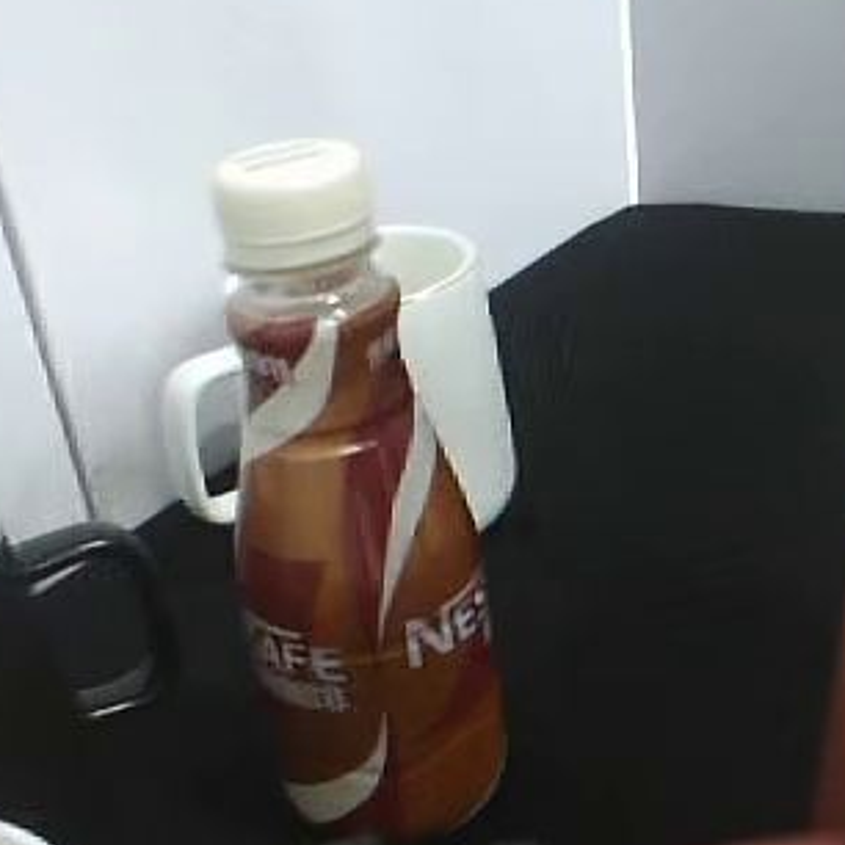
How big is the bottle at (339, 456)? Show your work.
Real size ~ 16.0 cm
Edges: (284, 142), (407, 838)
Size in the image = sqrt((407 - 284)**2 + (838 - 142)**2) = 707 px
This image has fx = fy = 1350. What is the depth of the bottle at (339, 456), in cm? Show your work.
Depth = focal length * real size / size in the image = 1350 * 16.0 / 707 = 30.6 cm
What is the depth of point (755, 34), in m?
0.665
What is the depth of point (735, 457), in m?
0.473
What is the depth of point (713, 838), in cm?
31.9
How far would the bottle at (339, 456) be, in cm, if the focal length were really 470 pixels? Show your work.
Depth = focal length * real size / size in the image = 470 * 16.0 / 707 = 10.6 cm
